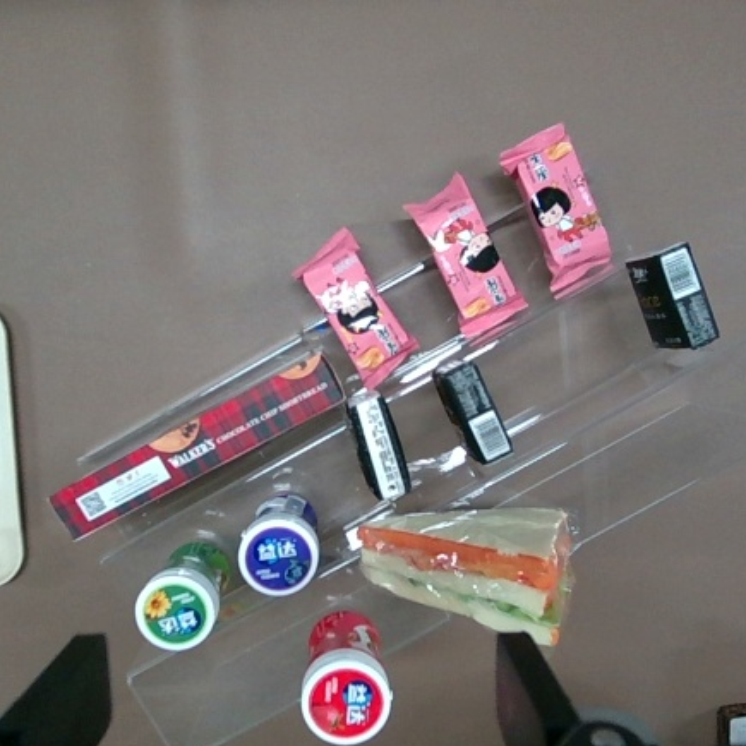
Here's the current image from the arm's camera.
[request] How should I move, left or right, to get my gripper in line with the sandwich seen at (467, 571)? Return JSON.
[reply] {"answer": "right"}
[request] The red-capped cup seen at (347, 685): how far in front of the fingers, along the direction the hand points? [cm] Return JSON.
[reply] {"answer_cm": 22.8}
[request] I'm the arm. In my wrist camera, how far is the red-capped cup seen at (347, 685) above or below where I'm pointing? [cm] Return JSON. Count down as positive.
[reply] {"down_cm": 14.2}
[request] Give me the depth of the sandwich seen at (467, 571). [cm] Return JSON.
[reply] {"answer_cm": 40.6}
